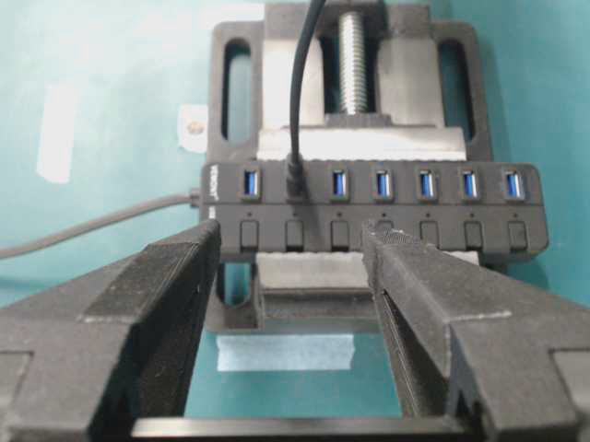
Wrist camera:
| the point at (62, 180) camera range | 339 mm |
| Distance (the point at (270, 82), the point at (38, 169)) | 141 mm |
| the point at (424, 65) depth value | 335 mm |
